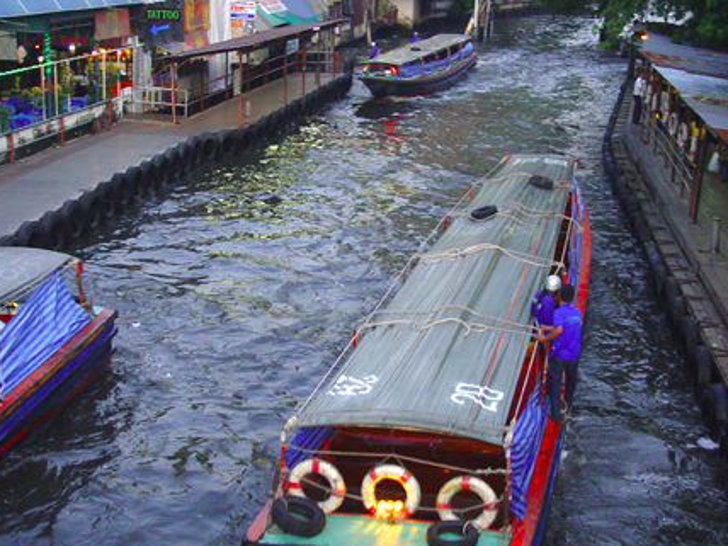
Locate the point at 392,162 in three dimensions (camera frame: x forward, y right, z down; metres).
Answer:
(29.04, 0.88, -3.47)

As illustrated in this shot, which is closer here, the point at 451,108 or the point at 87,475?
the point at 87,475

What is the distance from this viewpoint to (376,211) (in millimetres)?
23436

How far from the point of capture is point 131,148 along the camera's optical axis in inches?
1007

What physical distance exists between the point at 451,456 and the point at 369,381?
1355mm

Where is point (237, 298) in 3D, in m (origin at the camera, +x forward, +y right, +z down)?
(17.45, -2.36, 0.47)

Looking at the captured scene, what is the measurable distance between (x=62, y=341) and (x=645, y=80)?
73.2 ft

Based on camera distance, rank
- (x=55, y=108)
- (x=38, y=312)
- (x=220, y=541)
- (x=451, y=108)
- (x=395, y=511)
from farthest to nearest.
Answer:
1. (x=451, y=108)
2. (x=55, y=108)
3. (x=38, y=312)
4. (x=220, y=541)
5. (x=395, y=511)

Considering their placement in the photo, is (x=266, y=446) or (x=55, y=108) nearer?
(x=266, y=446)

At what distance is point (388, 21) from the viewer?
226ft

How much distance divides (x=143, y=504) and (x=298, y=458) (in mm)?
2973

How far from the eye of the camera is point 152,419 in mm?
13200

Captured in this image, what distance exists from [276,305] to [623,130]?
19.6 metres

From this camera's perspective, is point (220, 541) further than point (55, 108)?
No

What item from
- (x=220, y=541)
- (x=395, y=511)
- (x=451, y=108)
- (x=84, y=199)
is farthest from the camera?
(x=451, y=108)

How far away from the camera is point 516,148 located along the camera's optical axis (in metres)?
30.9

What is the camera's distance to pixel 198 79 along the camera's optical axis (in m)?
33.2

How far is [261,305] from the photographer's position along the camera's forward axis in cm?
1719

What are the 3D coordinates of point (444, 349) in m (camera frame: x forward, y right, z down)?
(9.87, 0.86, 0.81)

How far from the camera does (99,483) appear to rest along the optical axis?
1165 cm

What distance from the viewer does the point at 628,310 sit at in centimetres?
1737

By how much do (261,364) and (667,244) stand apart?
8.82m

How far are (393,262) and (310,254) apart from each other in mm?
1841
